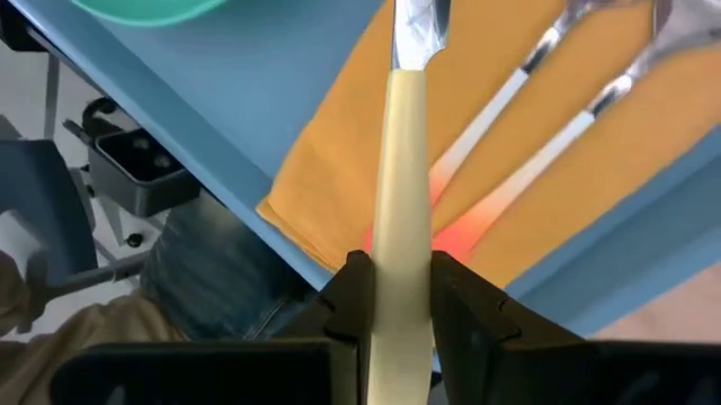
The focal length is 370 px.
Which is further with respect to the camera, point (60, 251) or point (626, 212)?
point (60, 251)

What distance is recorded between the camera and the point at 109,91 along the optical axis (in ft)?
0.692

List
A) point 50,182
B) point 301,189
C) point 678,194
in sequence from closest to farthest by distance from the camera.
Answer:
point 678,194, point 301,189, point 50,182

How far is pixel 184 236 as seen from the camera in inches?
21.15

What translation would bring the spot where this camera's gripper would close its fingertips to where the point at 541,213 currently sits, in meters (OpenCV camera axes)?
(0.064, -0.015, 0.041)

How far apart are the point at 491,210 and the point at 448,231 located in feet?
0.070

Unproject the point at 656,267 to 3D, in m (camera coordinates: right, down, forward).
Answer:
(0.106, 0.023, 0.130)

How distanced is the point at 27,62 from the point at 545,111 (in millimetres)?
2201

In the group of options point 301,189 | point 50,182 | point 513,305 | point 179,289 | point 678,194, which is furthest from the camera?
point 50,182

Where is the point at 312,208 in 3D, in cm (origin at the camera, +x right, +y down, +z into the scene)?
(-2.6, 0.2, 18.9)

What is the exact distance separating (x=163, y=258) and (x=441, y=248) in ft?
1.774

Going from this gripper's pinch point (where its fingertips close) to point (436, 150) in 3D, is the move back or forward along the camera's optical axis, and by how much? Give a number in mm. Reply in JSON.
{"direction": "forward", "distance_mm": 46}

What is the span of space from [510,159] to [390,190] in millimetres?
71

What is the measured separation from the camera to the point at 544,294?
165 millimetres

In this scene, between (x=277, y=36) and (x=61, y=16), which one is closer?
(x=277, y=36)

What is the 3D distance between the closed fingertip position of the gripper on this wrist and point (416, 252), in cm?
1.6

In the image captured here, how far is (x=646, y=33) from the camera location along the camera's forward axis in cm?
11.4

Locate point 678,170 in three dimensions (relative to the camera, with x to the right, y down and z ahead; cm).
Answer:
(11.6, -1.2, 13.2)

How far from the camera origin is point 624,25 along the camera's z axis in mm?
114

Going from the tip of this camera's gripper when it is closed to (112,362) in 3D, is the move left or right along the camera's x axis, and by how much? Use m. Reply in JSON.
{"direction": "left", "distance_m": 0.035}

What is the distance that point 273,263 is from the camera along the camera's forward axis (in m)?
0.445

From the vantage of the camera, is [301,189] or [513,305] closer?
[513,305]

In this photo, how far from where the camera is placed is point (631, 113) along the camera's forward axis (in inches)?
4.94

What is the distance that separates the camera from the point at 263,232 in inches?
8.00

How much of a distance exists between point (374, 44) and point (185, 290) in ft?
1.694

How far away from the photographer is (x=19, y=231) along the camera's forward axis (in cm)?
52.8

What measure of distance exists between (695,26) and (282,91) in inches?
6.50
